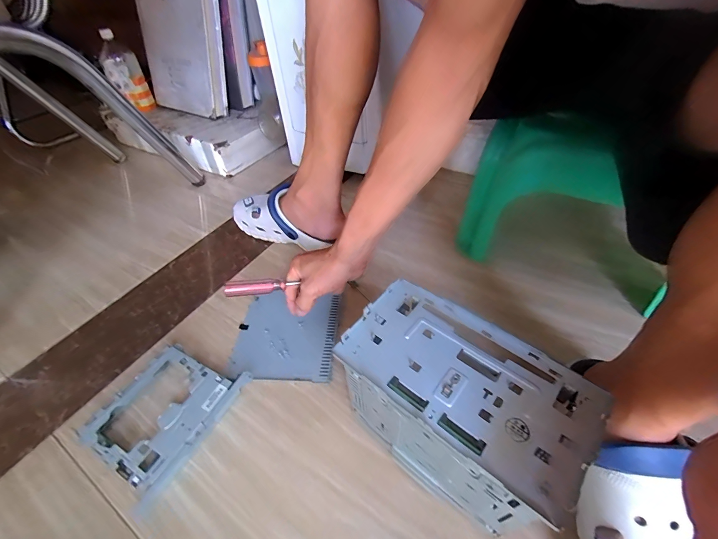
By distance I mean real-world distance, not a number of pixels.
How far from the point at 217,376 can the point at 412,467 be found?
0.883 ft

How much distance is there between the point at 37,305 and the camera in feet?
1.895

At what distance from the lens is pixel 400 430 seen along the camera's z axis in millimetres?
301

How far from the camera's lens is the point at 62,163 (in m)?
1.057

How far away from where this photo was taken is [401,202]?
0.393 meters

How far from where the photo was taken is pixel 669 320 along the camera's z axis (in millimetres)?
215

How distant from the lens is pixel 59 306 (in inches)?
22.77

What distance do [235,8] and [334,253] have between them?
0.856 metres

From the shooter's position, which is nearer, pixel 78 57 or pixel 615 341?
pixel 615 341

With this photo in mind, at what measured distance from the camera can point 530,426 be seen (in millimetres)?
242

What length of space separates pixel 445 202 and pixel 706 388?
1.747 ft

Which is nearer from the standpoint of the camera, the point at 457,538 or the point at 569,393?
the point at 569,393

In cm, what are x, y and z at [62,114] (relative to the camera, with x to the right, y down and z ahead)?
(-74.9, -39.0, 82.5)

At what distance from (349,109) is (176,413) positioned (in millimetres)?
475

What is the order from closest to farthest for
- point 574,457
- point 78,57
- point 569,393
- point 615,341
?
1. point 574,457
2. point 569,393
3. point 615,341
4. point 78,57

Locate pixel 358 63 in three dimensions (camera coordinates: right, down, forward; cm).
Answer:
(-0.1, -28.7, 45.5)

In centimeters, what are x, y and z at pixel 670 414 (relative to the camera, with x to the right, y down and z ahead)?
(22.7, 10.6, 23.8)

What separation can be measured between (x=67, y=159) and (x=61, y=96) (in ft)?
1.198

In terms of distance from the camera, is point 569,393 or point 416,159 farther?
point 416,159

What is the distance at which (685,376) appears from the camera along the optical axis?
21.8 centimetres

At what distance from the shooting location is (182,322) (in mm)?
537

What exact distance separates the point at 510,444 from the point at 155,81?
1.249 metres

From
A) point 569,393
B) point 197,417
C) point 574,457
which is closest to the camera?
point 574,457
